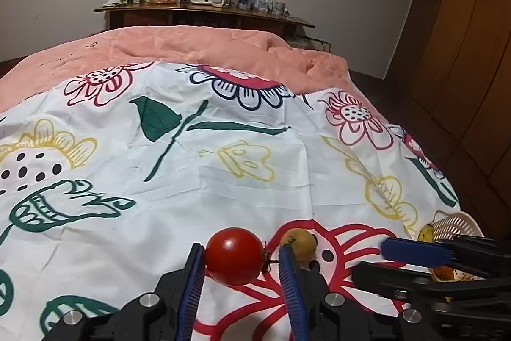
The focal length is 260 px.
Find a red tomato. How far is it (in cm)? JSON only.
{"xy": [234, 253], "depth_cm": 11.6}
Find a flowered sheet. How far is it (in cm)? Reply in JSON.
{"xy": [314, 165], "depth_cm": 28.6}
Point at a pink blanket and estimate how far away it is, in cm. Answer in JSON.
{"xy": [258, 52], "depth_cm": 73.3}
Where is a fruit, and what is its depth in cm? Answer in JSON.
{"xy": [302, 242], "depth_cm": 20.5}
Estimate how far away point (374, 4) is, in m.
2.213
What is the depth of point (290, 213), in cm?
24.1
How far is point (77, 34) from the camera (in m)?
2.061
